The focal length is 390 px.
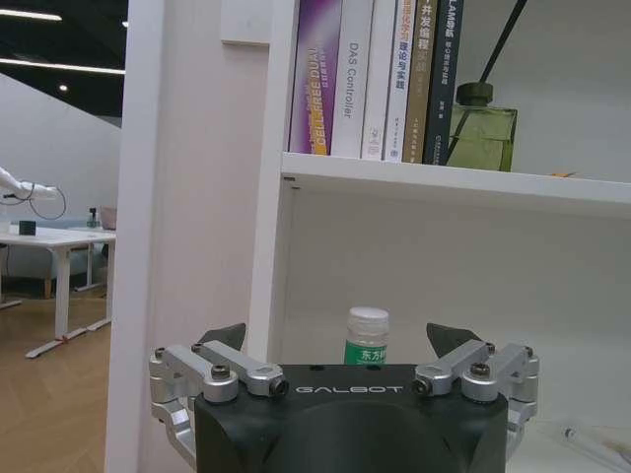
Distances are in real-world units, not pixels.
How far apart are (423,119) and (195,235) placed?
14.59 inches

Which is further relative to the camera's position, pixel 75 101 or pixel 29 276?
pixel 75 101

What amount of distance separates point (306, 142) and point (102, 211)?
425.1cm

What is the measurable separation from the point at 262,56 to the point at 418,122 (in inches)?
11.82

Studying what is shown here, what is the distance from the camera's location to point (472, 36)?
564 mm

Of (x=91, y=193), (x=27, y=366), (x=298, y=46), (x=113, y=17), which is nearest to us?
(x=298, y=46)

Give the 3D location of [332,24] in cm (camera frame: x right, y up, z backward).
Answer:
(1.7, 21.7, -38.7)

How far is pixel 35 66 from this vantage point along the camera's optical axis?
5310 millimetres

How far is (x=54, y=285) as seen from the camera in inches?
144.05

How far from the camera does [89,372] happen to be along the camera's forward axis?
2.28 m

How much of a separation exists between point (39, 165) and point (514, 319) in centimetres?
466.6

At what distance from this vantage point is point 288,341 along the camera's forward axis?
1.931ft

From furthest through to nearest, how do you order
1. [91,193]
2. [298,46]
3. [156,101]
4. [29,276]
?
[91,193] → [29,276] → [156,101] → [298,46]

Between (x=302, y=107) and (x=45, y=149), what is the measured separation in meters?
4.68

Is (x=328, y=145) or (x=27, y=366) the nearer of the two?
(x=328, y=145)

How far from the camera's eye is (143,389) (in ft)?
1.96

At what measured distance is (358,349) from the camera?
368 mm

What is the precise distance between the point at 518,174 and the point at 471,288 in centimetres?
28.6

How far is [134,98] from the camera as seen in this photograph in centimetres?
56.6

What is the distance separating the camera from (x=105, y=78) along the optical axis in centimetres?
532.0

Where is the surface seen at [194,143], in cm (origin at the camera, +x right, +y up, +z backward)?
(-18.0, 14.7, -58.1)

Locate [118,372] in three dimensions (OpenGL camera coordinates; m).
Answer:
(-0.300, -0.200, -0.591)

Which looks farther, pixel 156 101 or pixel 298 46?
pixel 156 101
